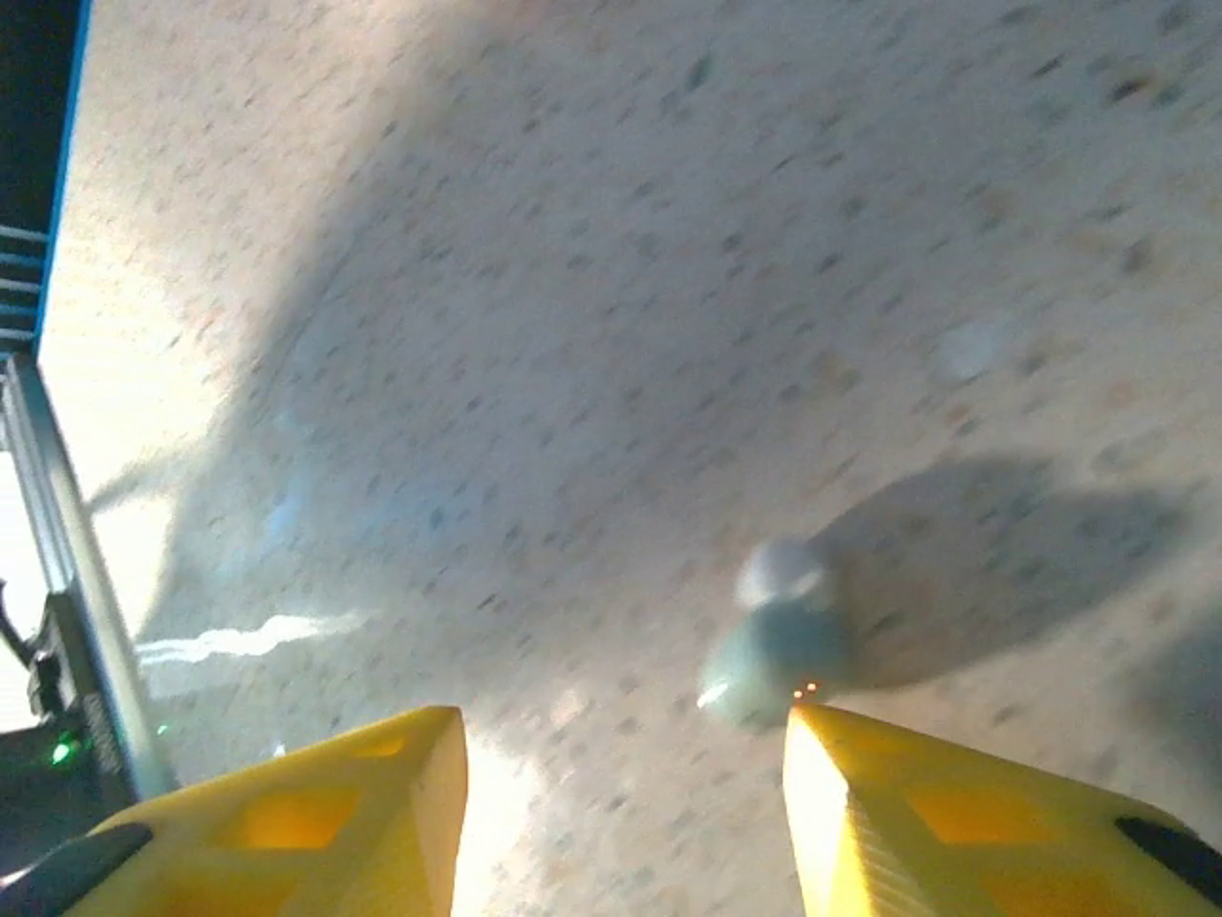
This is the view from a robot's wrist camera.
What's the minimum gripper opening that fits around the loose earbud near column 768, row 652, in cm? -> 1.8 cm.
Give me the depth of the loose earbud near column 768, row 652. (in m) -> 0.113 m.
